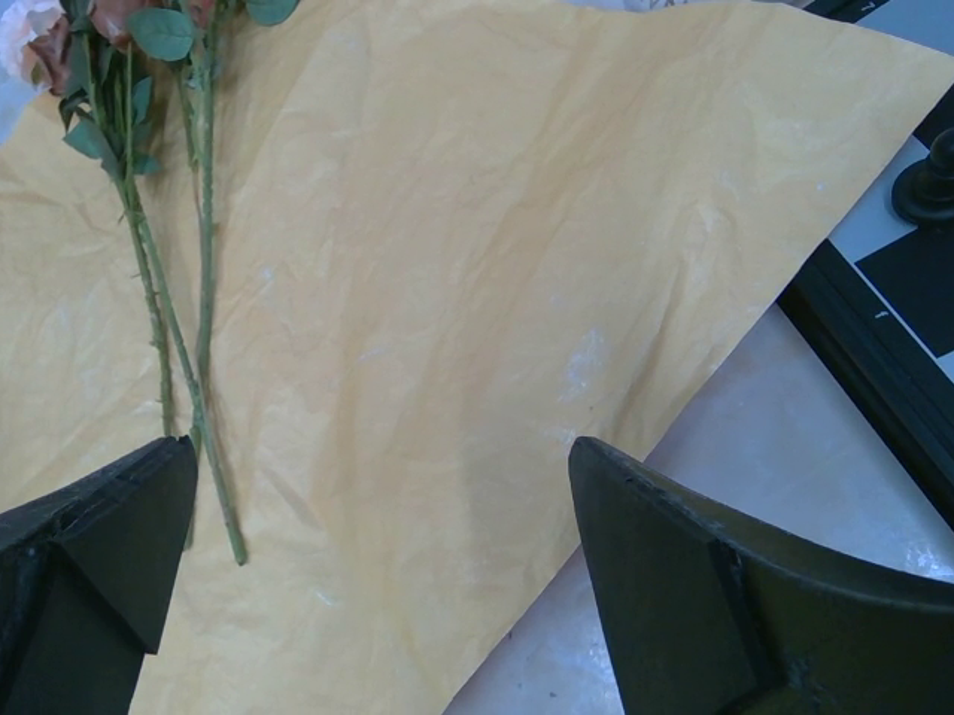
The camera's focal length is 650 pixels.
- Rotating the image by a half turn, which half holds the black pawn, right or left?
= left
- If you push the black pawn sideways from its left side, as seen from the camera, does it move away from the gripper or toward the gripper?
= away from the gripper
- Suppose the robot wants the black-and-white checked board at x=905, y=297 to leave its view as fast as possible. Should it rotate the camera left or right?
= left
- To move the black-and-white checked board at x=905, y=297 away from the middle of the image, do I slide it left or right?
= right
